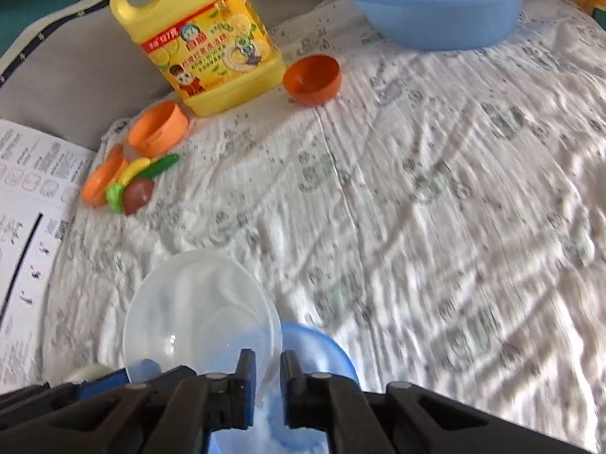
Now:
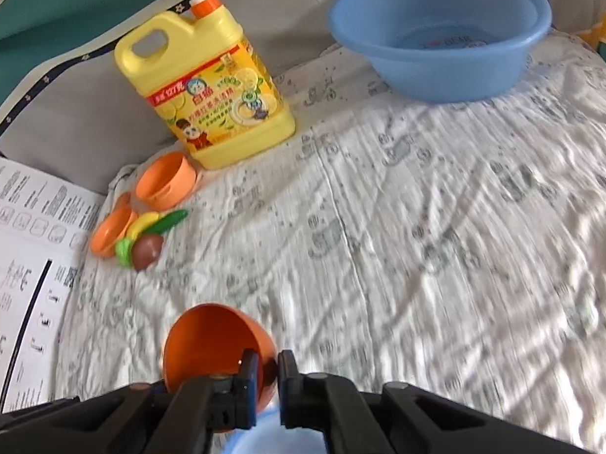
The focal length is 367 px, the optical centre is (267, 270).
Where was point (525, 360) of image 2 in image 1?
[521, 288]
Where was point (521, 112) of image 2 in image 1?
[513, 61]
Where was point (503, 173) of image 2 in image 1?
[494, 113]
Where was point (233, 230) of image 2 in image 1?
[224, 170]
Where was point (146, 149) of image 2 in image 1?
[139, 102]
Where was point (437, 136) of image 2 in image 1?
[428, 80]
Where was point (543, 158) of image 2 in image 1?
[534, 101]
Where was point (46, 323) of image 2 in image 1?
[36, 275]
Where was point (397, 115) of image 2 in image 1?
[389, 61]
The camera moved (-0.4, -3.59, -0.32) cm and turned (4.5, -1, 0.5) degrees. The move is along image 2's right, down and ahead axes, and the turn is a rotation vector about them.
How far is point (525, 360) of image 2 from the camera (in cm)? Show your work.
Same point in image 1: (521, 288)
Lens distortion: too large to triangulate
Estimated depth ~ 19.9 cm
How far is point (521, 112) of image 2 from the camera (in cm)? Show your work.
Same point in image 1: (513, 61)
Lens distortion: too large to triangulate
Estimated depth ~ 29.1 cm
